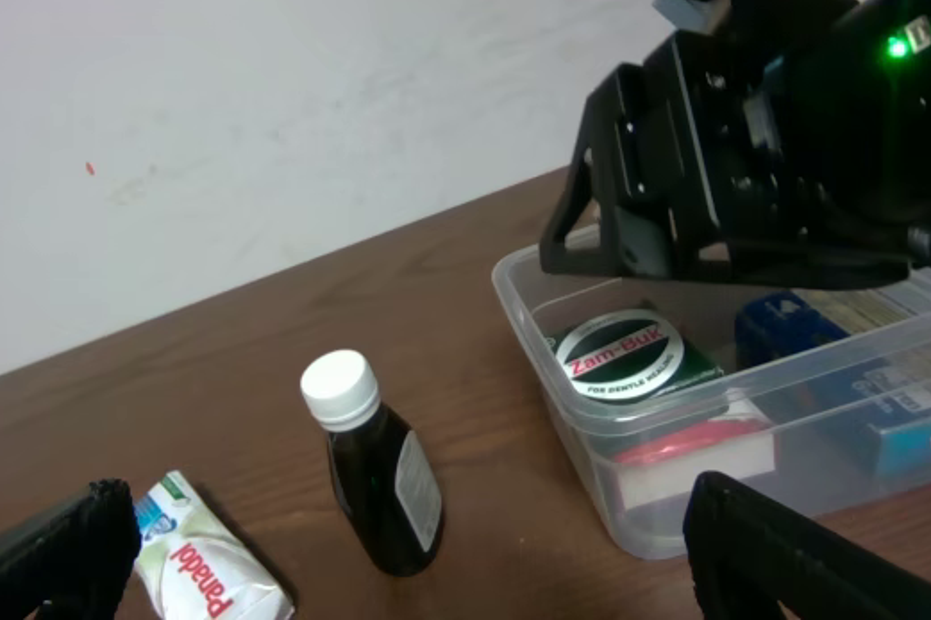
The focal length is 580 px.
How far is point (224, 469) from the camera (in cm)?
38.8
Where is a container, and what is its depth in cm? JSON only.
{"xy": [824, 479], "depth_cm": 22.7}
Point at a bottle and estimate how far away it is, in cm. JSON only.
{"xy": [386, 492], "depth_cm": 25.3}
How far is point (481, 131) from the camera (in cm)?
58.5
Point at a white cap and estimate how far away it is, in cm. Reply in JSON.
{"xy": [340, 381], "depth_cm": 23.7}
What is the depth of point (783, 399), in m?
0.20
